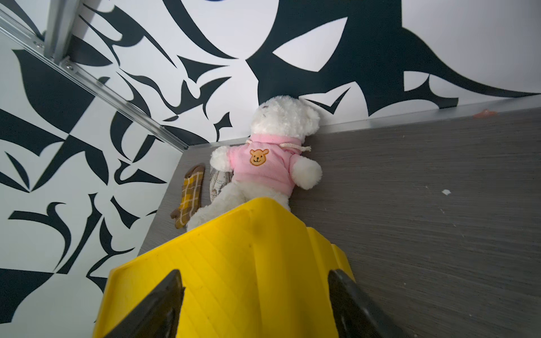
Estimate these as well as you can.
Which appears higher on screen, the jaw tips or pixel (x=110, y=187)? In the photo, pixel (x=110, y=187) appears higher than the jaw tips.
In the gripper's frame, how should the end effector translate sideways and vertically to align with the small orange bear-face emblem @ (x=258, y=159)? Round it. You'd move 1 centimetre to the left and 5 centimetres down.
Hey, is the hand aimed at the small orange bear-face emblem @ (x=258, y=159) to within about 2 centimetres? no
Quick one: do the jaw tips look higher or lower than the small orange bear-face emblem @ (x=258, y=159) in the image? The jaw tips are lower in the image.
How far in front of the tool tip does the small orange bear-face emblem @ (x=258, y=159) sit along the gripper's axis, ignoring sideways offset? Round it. 25 centimetres in the pointing direction.
